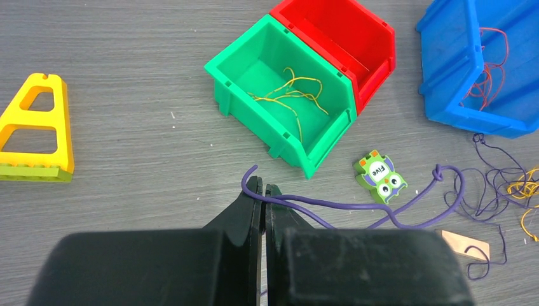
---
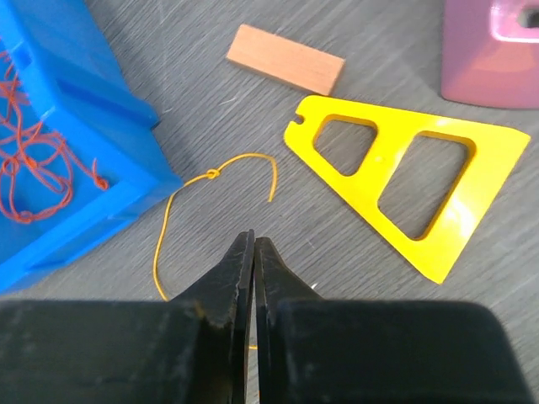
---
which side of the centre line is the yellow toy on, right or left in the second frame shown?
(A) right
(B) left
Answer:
A
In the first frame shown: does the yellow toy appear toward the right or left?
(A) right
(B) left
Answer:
B
